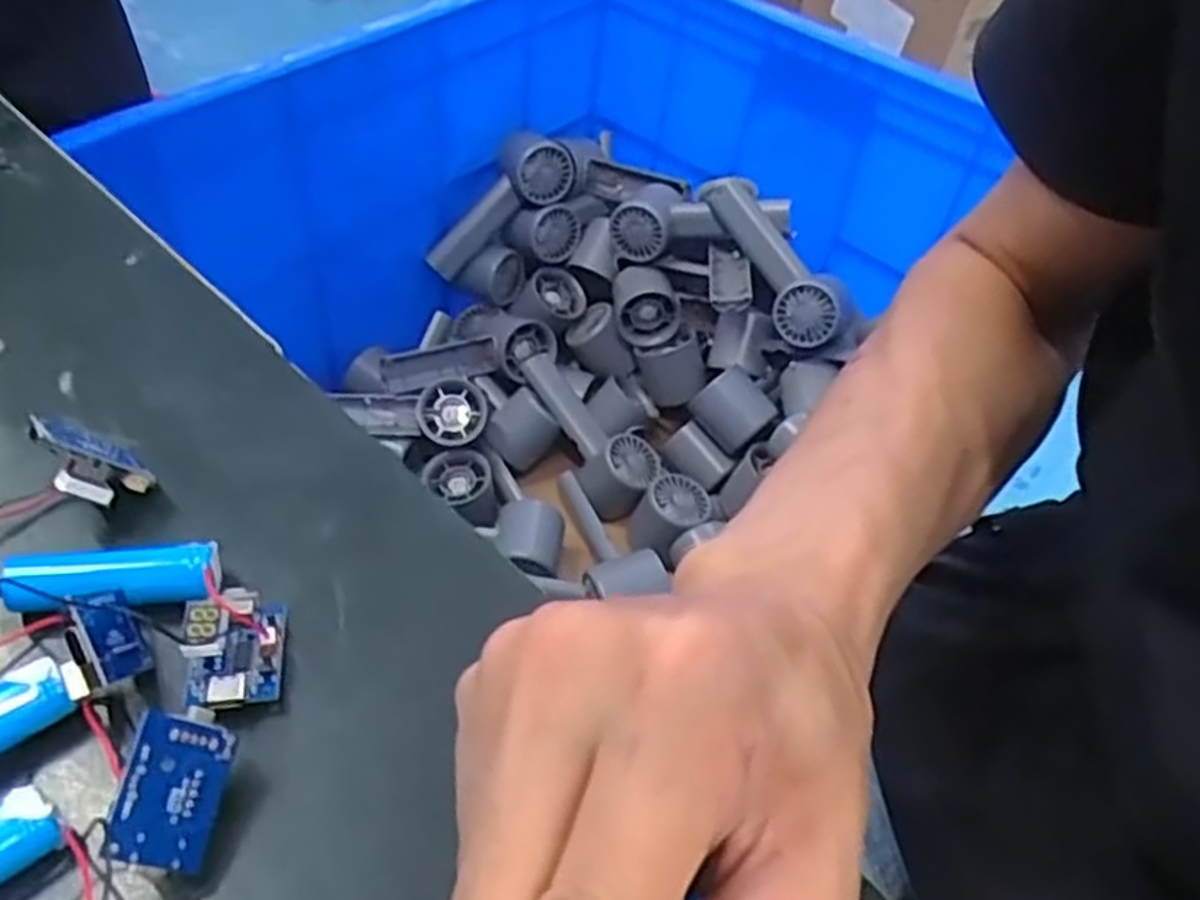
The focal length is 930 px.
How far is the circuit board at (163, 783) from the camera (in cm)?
19.5
